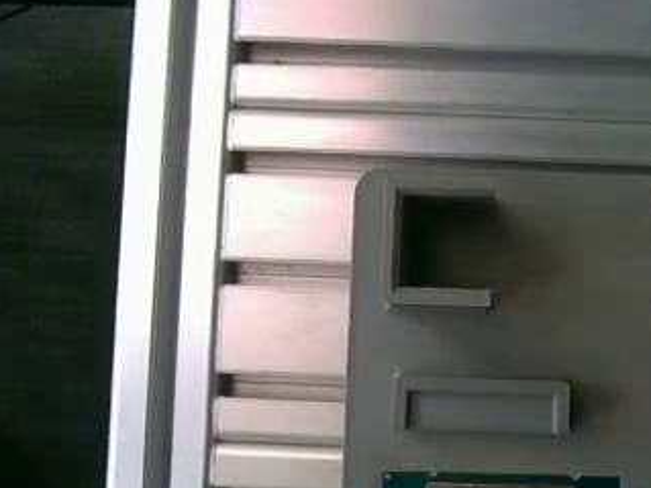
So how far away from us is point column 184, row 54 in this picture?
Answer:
30.9 centimeters
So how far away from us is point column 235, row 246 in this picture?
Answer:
29.8 centimeters
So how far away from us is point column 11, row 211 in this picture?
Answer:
123.3 centimeters
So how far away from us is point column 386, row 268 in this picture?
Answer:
24.1 centimeters
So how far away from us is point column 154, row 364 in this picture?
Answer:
30.0 centimeters
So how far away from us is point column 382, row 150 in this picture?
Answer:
29.2 centimeters
